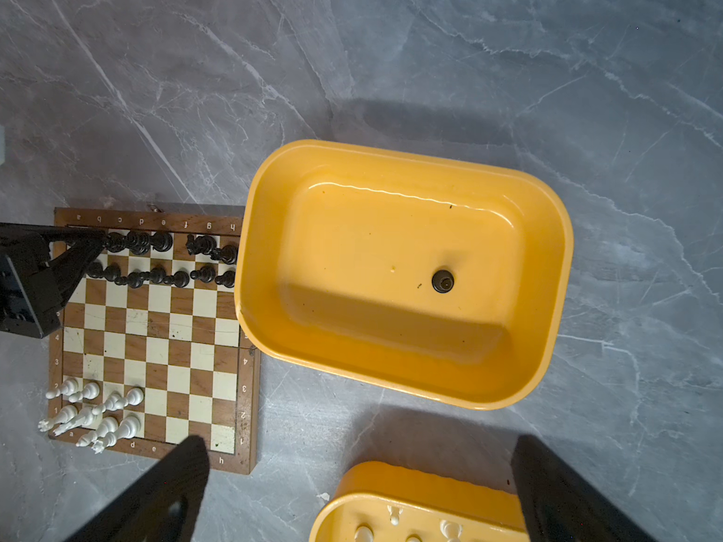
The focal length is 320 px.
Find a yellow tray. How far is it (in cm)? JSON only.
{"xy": [361, 219], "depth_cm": 30.2}
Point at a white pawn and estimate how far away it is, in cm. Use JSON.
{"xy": [68, 412], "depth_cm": 33.6}
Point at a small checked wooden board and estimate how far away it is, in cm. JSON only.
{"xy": [162, 340], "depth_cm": 32.5}
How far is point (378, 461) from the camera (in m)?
0.303
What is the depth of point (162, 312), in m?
0.324
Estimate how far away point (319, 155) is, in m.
0.257
